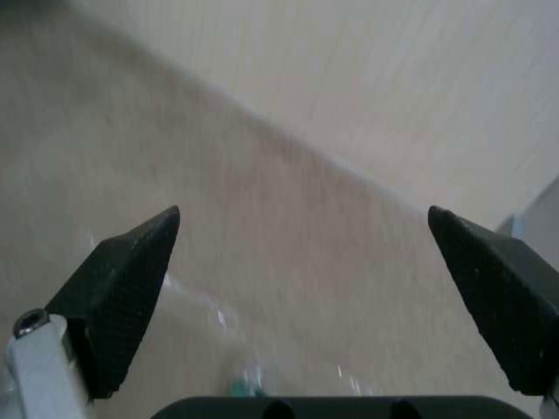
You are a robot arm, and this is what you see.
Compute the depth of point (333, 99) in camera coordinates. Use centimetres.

I'd estimate 63.8 centimetres.

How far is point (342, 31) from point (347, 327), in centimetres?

Approximately 43.0 centimetres.

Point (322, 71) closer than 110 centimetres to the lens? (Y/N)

Y.

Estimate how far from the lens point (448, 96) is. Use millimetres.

Around 575 millimetres.

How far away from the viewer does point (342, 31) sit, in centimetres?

Its depth is about 56.4 centimetres.

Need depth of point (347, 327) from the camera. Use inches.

19.8 inches or so.

